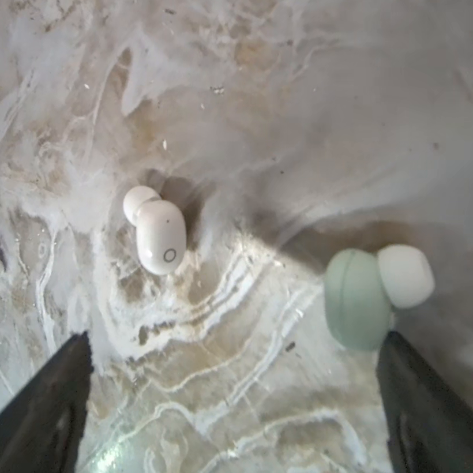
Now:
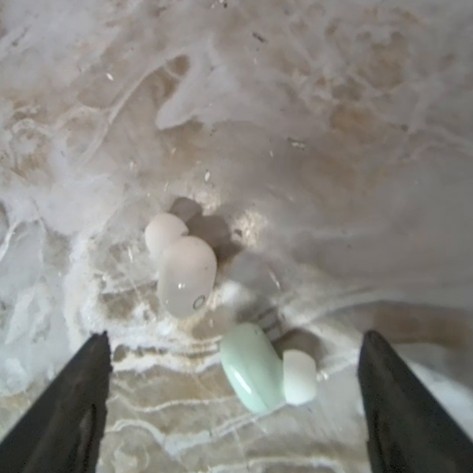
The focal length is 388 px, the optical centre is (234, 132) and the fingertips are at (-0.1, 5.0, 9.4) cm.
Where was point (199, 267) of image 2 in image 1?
[159, 223]
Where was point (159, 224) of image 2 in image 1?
[131, 196]
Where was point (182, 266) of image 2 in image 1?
[149, 222]
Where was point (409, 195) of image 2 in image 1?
[313, 104]
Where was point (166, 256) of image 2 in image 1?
[139, 218]
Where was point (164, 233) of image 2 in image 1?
[135, 204]
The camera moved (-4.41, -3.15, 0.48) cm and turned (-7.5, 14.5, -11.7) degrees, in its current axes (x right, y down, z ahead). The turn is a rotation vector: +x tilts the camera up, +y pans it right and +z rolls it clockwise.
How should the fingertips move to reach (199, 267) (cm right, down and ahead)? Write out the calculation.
In image 1: (159, 223)
Lens distortion: small
With the camera's turn undone = (159, 223) rotated by (7.5, -14.5, 11.7) degrees = (39, 148)
Shift in x = 39 - 199 = -160 px
Pixels from centre = 39 - 234 = -195 px
Depth = (focal length · move right - pixels from centre · move ahead) / shift = (388 · (-4.41) - (-195) · 0.48) / (-160) = (-1711.08 - (-93.6)) / (-160) = -1617.48 / (-160) = 10.1 cm
Right of the camera ≈ -0.9 cm
Down from the camera ≈ 3.3 cm
From the fingertips = (right, down, depth) - fingertips = (-0.9, 3.3, 10.1) - (-0.1, 5.0, 9.4) = (-0.8, -1.7, 0.7) cm
Between the fingers? maybe
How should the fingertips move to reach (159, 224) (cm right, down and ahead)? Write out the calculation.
In image 1: (131, 196)
Lens distortion: small
With the camera's turn undone = (131, 196) rotated by (7.5, -14.5, 11.7) degrees = (11, 114)
Shift in x = 11 - 159 = -148 px
Pixels from centre = 11 - 234 = -223 px
Depth = (focal length · move right - pixels from centre · move ahead) / shift = (388 · (-4.41) - (-223) · 0.48) / (-148) = (-1711.08 - (-107.04)) / (-148) = -1604.04 / (-148) = 10.8 cm
Right of the camera ≈ -2.1 cm
Down from the camera ≈ 2.4 cm
From the fingertips = (right, down, depth) - fingertips = (-2.1, 2.4, 10.8) - (-0.1, 5.0, 9.4) = (-2.0, -2.6, 1.4) cm
Between the fingers? no
